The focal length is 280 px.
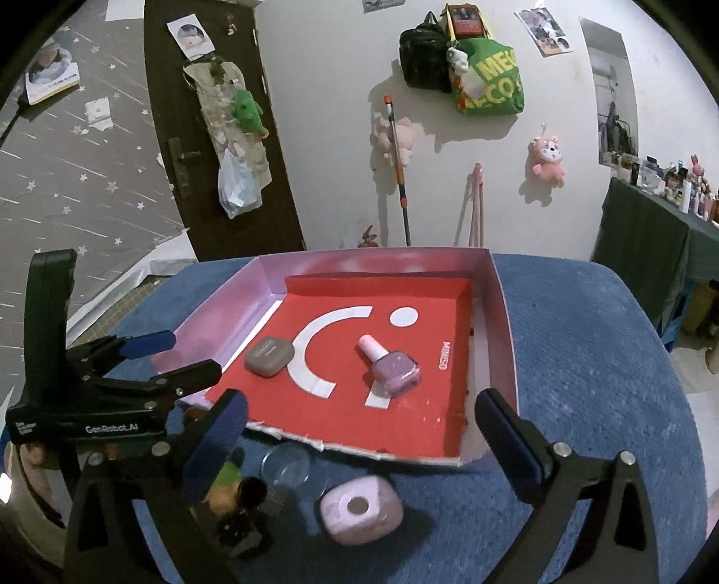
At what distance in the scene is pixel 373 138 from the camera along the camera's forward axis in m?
1.198

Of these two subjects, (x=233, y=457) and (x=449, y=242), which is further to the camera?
(x=449, y=242)

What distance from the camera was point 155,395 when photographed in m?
0.116

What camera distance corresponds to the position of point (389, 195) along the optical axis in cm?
138.2

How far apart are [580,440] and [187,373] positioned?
0.294 metres

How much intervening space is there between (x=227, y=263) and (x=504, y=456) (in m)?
0.638

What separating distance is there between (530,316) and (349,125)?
135.0 centimetres

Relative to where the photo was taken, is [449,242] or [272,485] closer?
[272,485]

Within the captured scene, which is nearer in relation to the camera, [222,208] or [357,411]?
[357,411]

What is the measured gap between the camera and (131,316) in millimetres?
478

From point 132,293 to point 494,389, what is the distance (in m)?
0.945

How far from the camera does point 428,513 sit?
146mm

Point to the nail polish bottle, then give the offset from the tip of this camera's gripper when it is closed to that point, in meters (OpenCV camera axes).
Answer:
[391,366], offset (0.026, 0.011, 0.104)

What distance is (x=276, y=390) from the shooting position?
0.852ft

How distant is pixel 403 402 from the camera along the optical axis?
0.737 feet

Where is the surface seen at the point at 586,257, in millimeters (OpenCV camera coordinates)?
(1294, -312, 1162)

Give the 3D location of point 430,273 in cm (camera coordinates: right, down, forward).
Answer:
(8.3, -4.5, 31.7)

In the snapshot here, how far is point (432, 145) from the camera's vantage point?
1142 millimetres
